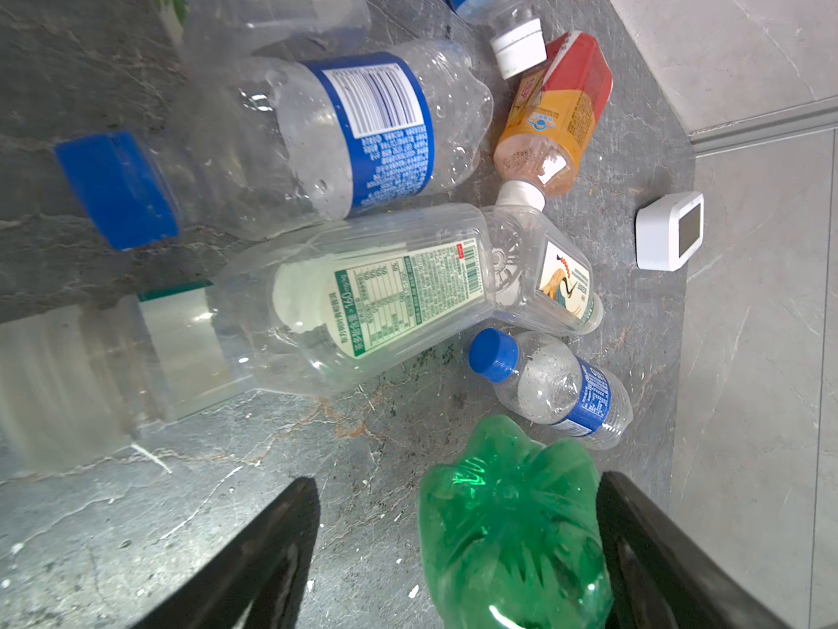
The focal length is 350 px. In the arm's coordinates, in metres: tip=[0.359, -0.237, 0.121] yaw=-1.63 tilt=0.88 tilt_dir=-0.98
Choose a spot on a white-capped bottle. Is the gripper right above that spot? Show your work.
White-capped bottle: at (330, 302)
Spot straight below the gripper: (303, 413)
Error right in the picture ≈ -0.015 m (measured parallel to the ground, though from here the point appears right of the landing spot)
Error up in the picture ≈ 0.050 m
Picture right, in the arm's axes = (cos(yaw), sin(yaw)) = (cos(-1.63), sin(-1.63)) = (-0.059, -0.998)
Picture up, in the arm's axes = (-sin(yaw), cos(yaw)) = (0.998, -0.059)
Move = error right * picture right + error up * picture up = -0.015 * (-0.059, -0.998) + 0.050 * (0.998, -0.059) = (0.051, 0.012) m
New position = tip + move = (0.359, -0.237) + (0.051, 0.012) = (0.410, -0.225) m
Length of the move = sqrt(0.051^2 + 0.012^2) = 0.052 m
Lined up (within 0.02 m)? 0.052 >= 0.02, so no
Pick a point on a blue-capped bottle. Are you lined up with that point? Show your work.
Blue-capped bottle: at (571, 396)
Spot straight below the gripper: (303, 413)
Error right in the picture ≈ 0.157 m
Error up in the picture ≈ -0.009 m (measured parallel to the ground, though from here the point appears above the landing spot)
Picture right, in the arm's axes = (cos(yaw), sin(yaw)) = (cos(-1.63), sin(-1.63)) = (-0.059, -0.998)
Picture up, in the arm's axes = (-sin(yaw), cos(yaw)) = (0.998, -0.059)
Move = error right * picture right + error up * picture up = 0.157 * (-0.059, -0.998) + (-0.009) * (0.998, -0.059) = (-0.018, -0.156) m
New position = tip + move = (0.359, -0.237) + (-0.018, -0.156) = (0.341, -0.393) m
Length of the move = sqrt((-0.018)^2 + (-0.156)^2) = 0.157 m
Lined up (within 0.02 m)? 0.157 >= 0.02, so no
